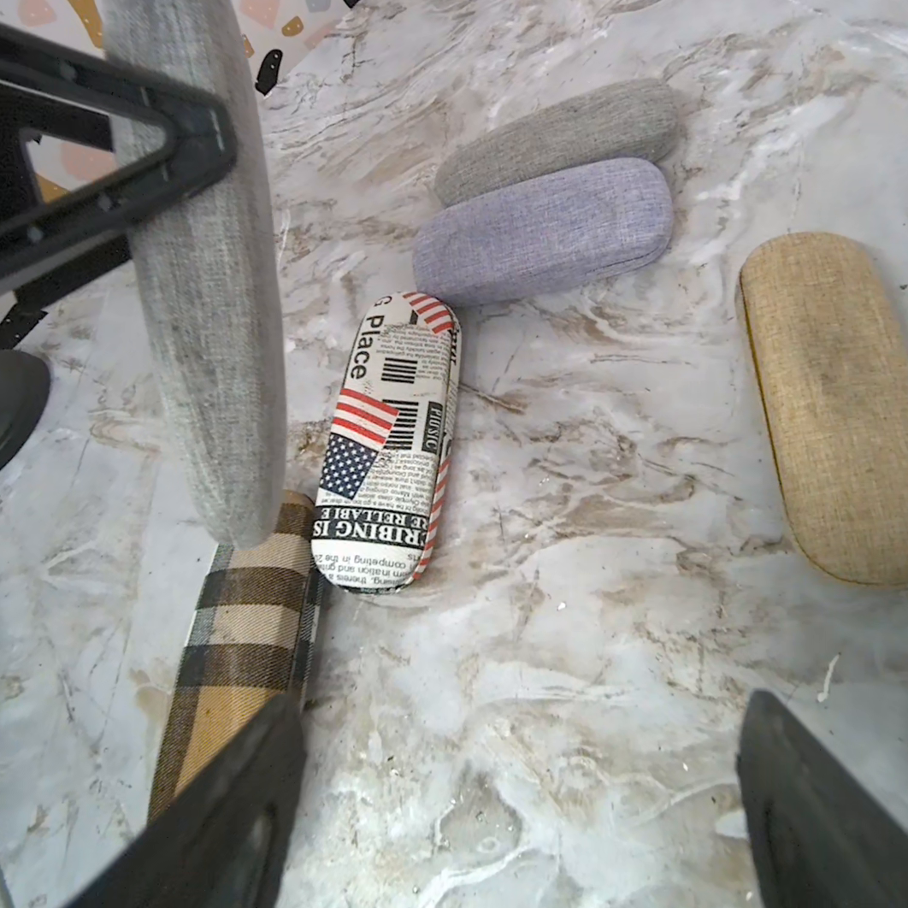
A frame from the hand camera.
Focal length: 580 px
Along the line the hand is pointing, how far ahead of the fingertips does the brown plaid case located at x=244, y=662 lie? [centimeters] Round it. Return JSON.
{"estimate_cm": 12}
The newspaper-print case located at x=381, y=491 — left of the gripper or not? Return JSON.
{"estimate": true}
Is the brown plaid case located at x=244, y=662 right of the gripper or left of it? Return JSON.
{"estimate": "left"}
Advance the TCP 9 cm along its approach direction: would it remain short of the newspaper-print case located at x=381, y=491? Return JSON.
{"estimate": true}
